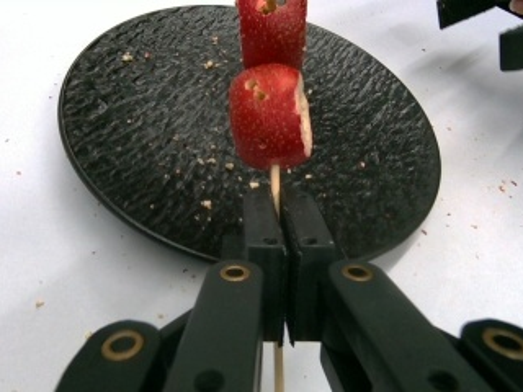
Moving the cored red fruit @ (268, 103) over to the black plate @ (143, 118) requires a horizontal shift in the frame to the left.
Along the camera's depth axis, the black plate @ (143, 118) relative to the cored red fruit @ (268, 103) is farther.
